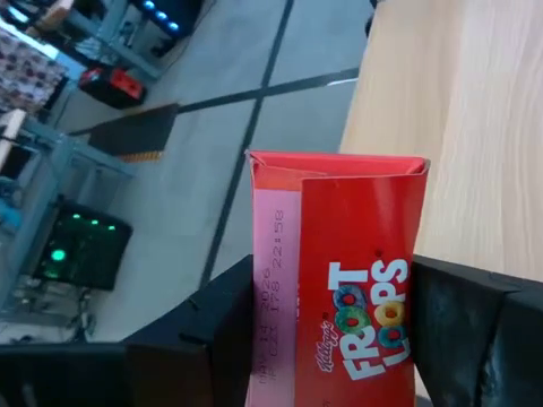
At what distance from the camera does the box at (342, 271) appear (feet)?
0.3 feet

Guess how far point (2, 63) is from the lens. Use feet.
13.8 feet

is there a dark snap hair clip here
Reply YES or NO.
NO

